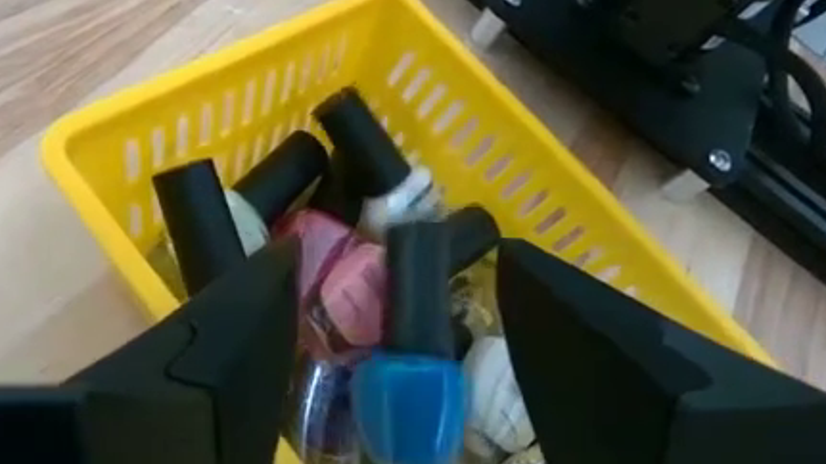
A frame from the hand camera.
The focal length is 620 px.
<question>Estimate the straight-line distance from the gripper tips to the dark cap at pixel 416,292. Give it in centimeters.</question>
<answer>The dark cap at pixel 416,292 is located 2.5 cm from the end effector's fingertips.</answer>
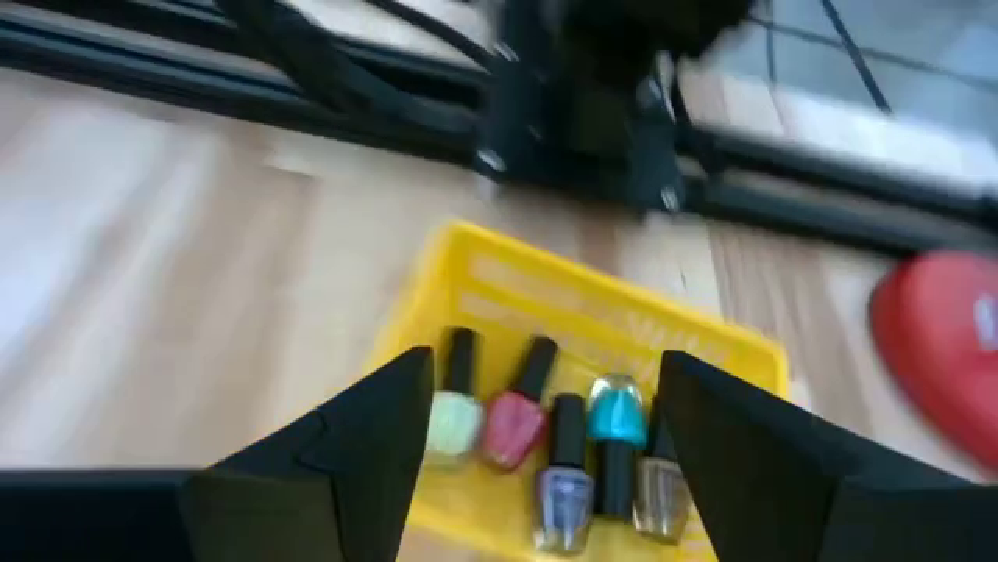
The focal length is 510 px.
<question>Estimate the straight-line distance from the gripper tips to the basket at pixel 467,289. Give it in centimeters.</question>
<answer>The basket at pixel 467,289 is located 12.5 cm from the end effector's fingertips.</answer>
